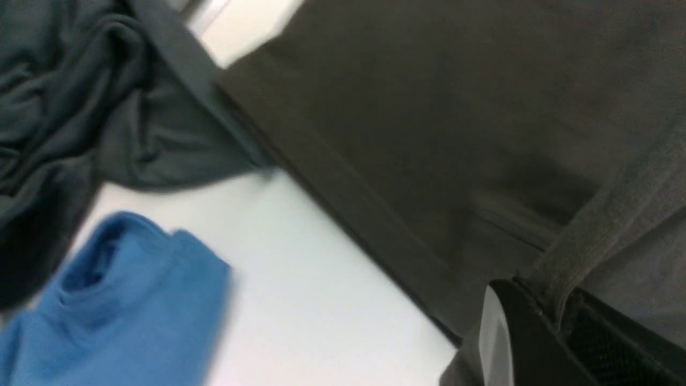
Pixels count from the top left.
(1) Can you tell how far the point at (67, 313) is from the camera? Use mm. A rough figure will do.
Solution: 250 millimetres.
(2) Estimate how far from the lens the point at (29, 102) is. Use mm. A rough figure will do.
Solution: 268 millimetres.
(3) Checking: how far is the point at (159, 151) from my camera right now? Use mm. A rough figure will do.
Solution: 281 millimetres.
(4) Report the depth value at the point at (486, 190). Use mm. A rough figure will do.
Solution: 231 millimetres.
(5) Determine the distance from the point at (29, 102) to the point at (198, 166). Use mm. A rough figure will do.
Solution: 96 millimetres.
